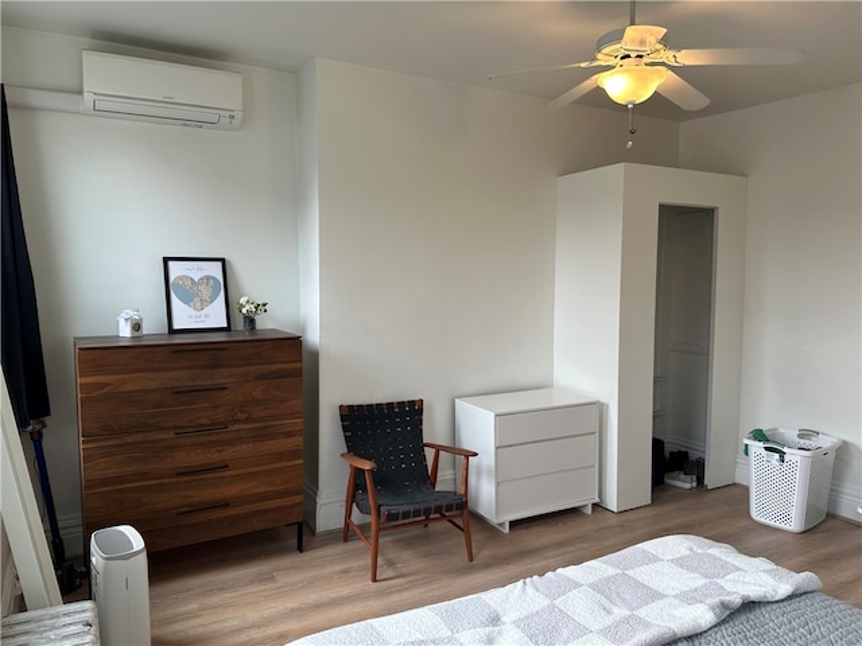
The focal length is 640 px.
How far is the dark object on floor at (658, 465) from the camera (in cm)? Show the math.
Edges: (658, 437), (658, 486)
True span ≈ 33.9 cm
Span in pixels = 486 - 437 = 49 px
Depth = focal length * true span / span in pixels = 640 * 33.9 / 49 = 442.8 cm
